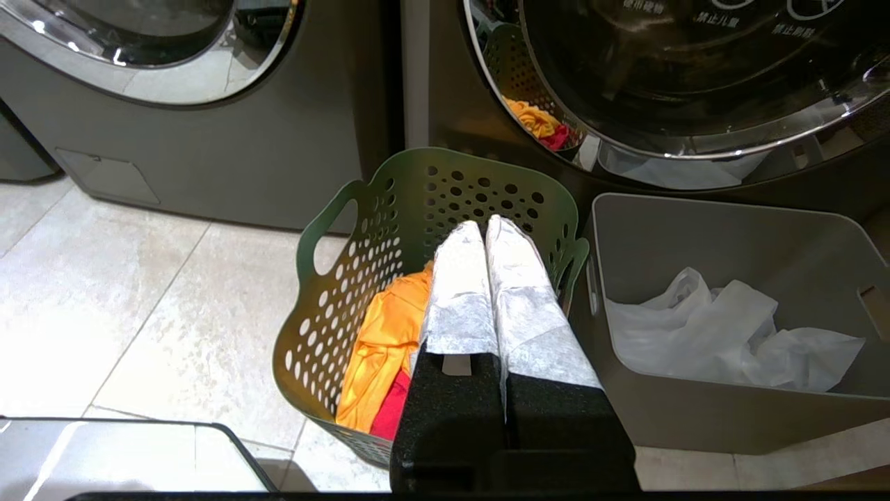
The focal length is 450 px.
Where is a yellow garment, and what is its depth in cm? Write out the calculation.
Location: (539, 122)
Edge pixels: (508, 98), (553, 134)
Apparent span = √((553 - 508)² + (134 - 98)²) = 58 px
True span ≈ 7.7 cm
Distance = focal length · true span / apparent span = 450 · 7.7 / 58 = 59.7 cm
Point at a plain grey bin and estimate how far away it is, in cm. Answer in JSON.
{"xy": [802, 252], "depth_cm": 65.3}
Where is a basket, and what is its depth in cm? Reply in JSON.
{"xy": [437, 186], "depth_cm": 67.2}
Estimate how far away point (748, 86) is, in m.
0.498
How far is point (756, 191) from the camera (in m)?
0.594
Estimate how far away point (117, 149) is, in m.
0.782
